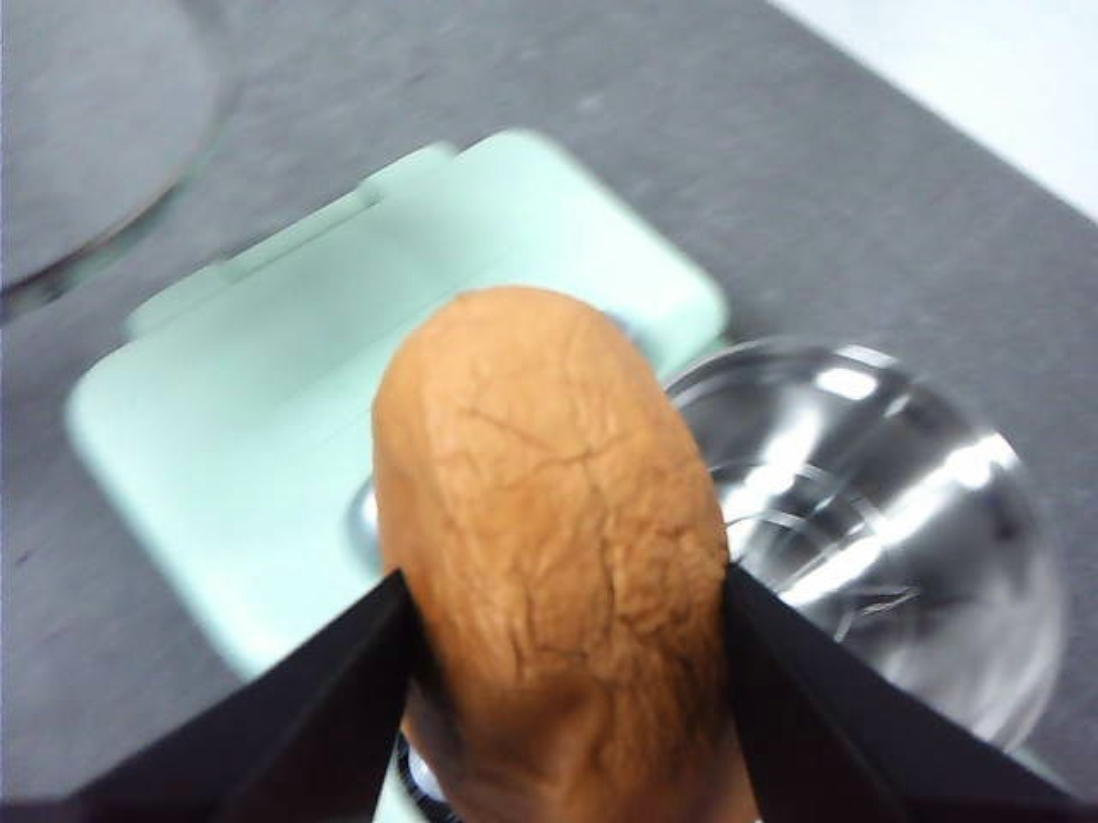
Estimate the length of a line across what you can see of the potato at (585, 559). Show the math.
Real span ≈ 4.8 cm
Edges: (404, 581), (726, 542)
Apparent span = √((726 - 404)² + (581 - 542)²) = 324 px
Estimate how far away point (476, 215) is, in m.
0.379
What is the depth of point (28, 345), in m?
0.422
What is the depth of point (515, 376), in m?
0.110
